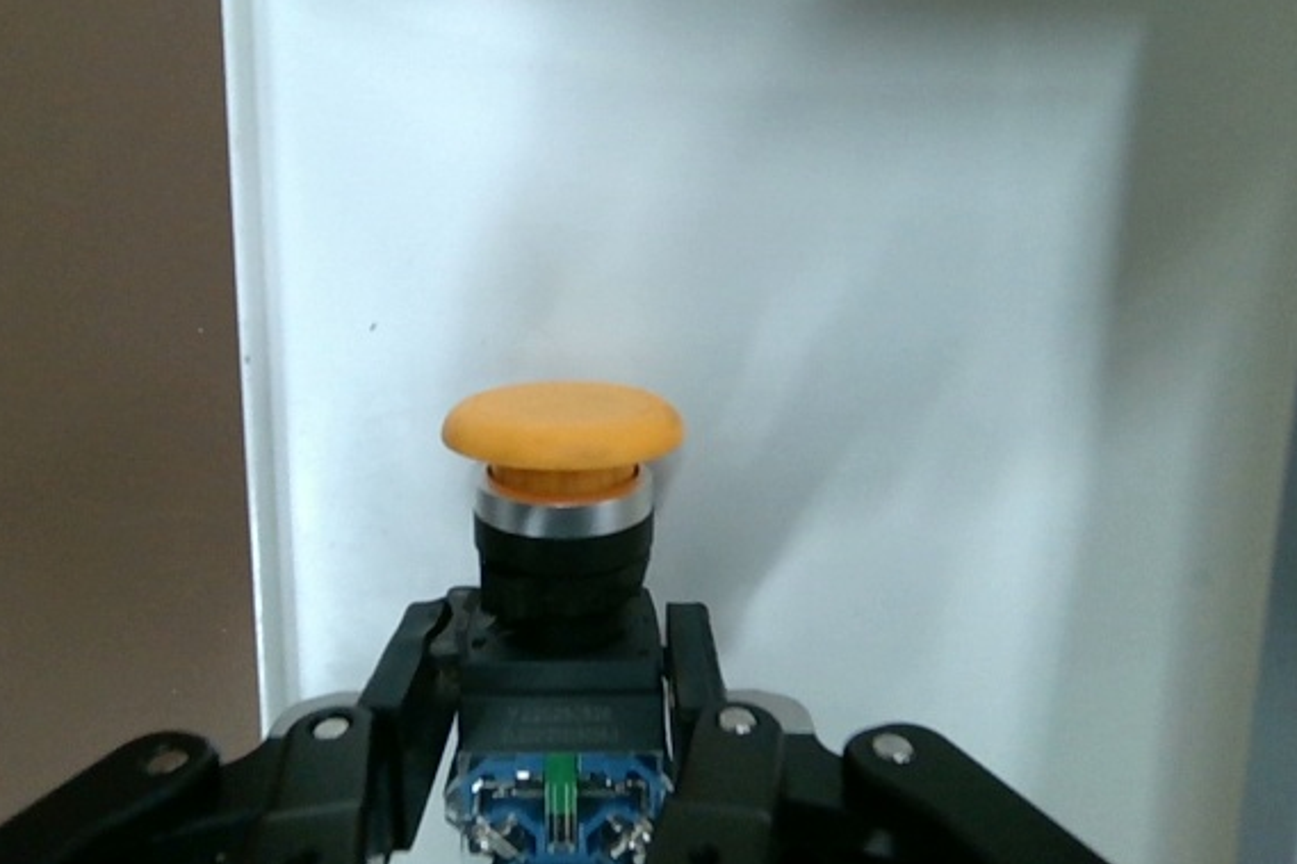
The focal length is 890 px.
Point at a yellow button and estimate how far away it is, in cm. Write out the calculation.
Pixel: (561, 427)
Edge pixels: (445, 442), (675, 442)
Apparent span = 675 − 445 = 230 px
Actual span ≈ 3.6 cm
Distance from the camera = focal length × actual span / apparent span = 890 × 3.6 / 230 = 13.9 cm
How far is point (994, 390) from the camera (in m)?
0.161
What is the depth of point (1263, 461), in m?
0.171
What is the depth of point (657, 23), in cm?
15.1
